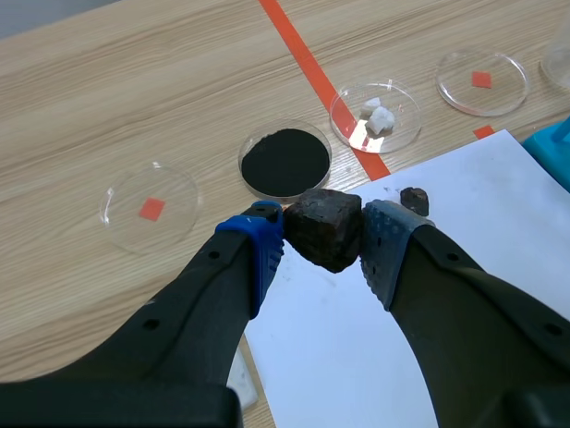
1. Which object lies further away from the lens, the mineral at (x=325, y=225) or point (x=95, y=137)?
I think point (x=95, y=137).
2. How far is point (x=78, y=174) from me, looking through this camera?
I'd estimate 365 millimeters.
3. how far between the mineral at (x=325, y=225) and point (x=528, y=306)
75 millimeters or so.
4. Is point (x=365, y=286) in excess of 410 millimeters from the lens? (yes/no)
no
5. What's the range from the camera to point (x=528, y=306)?
Close to 77 millimeters.
